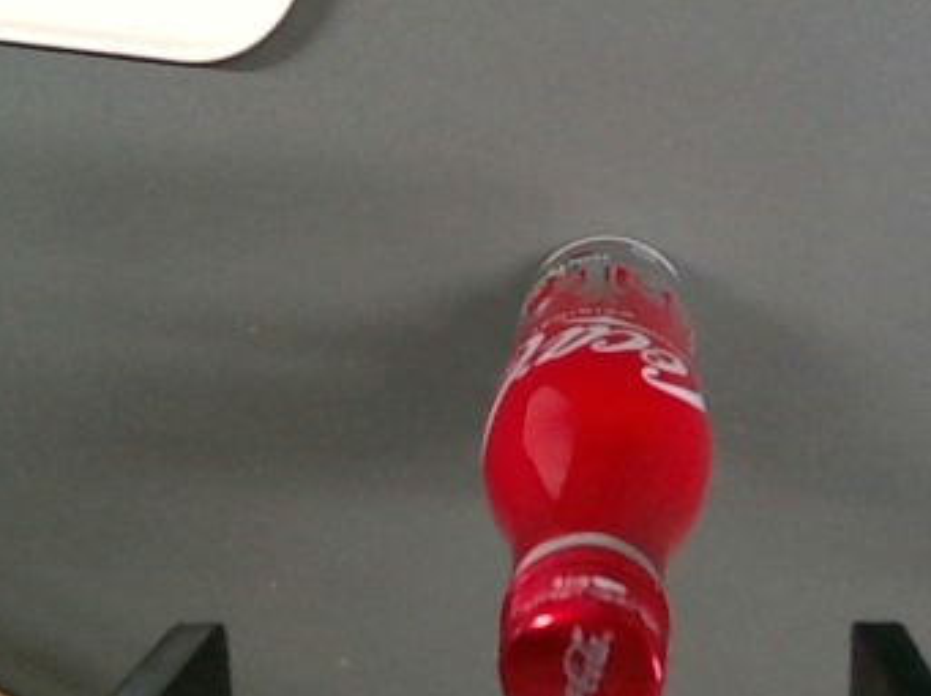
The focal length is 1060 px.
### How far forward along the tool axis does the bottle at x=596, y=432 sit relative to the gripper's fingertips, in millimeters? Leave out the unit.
57

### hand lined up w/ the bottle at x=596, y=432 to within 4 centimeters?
yes

